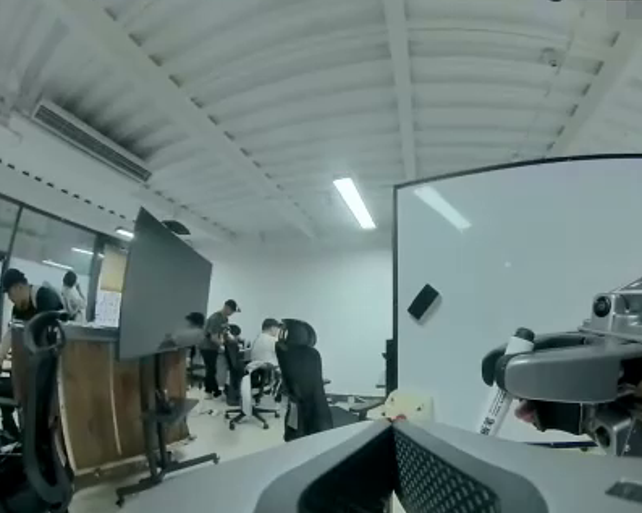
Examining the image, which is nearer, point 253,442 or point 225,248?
point 253,442

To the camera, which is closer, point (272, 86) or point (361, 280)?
point (272, 86)

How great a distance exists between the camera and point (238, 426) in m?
2.513

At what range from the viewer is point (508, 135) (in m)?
1.779

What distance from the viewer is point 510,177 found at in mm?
627

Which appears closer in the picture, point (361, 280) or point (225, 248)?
point (361, 280)

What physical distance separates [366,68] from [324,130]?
2.486 feet

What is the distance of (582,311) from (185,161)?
11.791 ft

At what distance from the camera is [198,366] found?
420.3cm

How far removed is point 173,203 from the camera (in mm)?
3821

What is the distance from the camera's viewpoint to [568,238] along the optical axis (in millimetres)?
473

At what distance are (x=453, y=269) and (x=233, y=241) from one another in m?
4.955

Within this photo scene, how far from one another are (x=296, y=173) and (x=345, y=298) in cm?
198.8

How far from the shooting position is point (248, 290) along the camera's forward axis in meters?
4.650

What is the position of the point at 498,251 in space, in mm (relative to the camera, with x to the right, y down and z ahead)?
(519, -30, 600)

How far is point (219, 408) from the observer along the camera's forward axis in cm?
305.1

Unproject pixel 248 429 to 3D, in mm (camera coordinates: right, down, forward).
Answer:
(-942, 1907, 2444)
